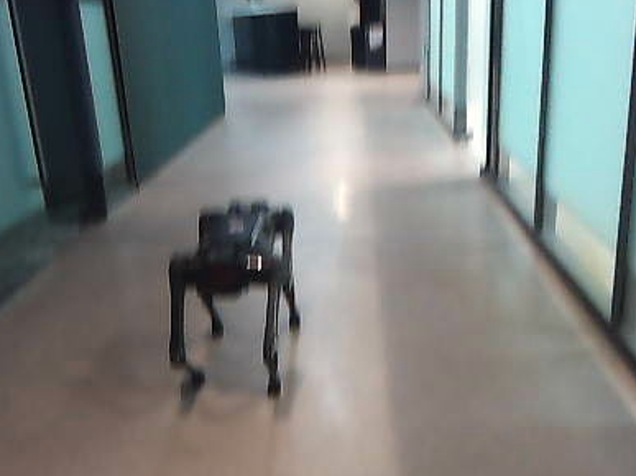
Tell me by how much the spot at (511, 289) is farther from the camera than the robot dog at (232, 283). Report lengths in meters. Format: JSON

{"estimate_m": 0.88}

